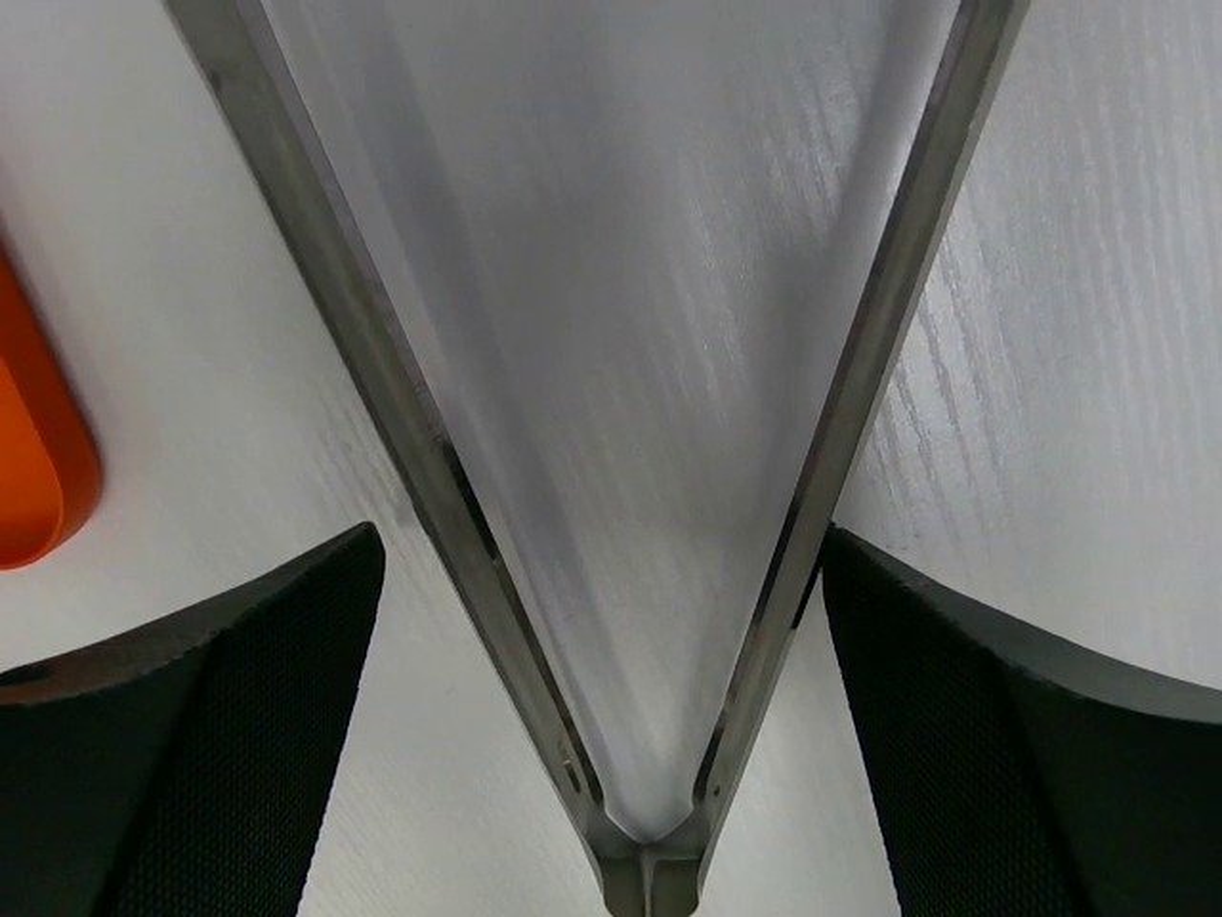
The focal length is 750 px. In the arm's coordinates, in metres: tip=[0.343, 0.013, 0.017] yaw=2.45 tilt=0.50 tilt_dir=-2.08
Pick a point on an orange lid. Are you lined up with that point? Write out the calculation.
Orange lid: pixel (48, 459)
Going straight down, the gripper lands at: (603, 534)
Offset right in the image ≈ -0.106 m
Offset up in the image ≈ 0.019 m
Image right, in the arm's axes = (cos(yaw), sin(yaw)) = (cos(2.45), sin(2.45)) = (-0.770, 0.638)
Image up, in the arm's axes = (-sin(yaw), cos(yaw)) = (-0.638, -0.770)
Move = offset right · image right + offset up · image up = -0.106 · (-0.770, 0.638) + 0.019 · (-0.638, -0.770) = (0.069, -0.082) m
Target = tip + move = (0.343, 0.013) + (0.069, -0.082) = (0.412, -0.069) m
Distance to move = √(0.069² + (-0.082)²) = 0.107 m
Lined up (within 0.02 m)? 0.107 ≥ 0.02, so no
